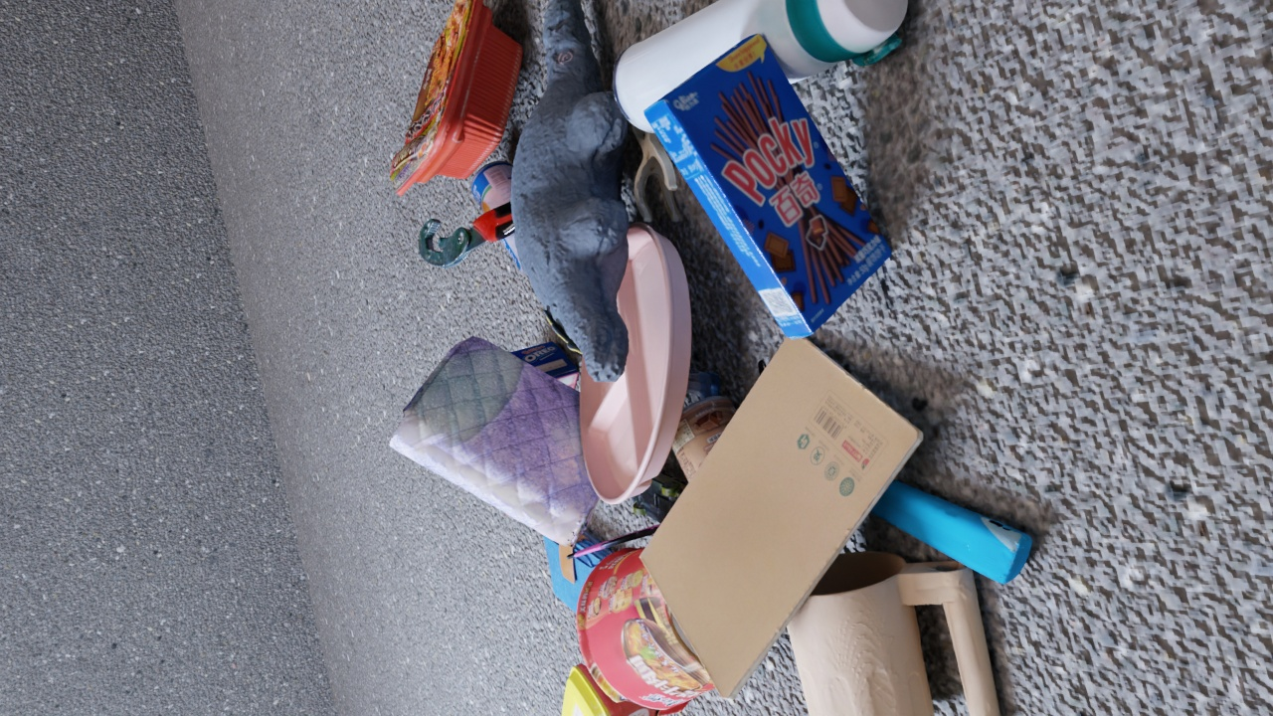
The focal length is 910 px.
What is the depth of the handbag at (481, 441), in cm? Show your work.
Opposite edges: (413, 395), (597, 502)
Actual span: about 19.8 cm
Span in pixels = sqrt((597 - 413)^2 + (502 - 395)^2) = 213 px
Depth = focal length * actual span / span in pixels = 910 * 19.8 / 213 = 84.6 cm
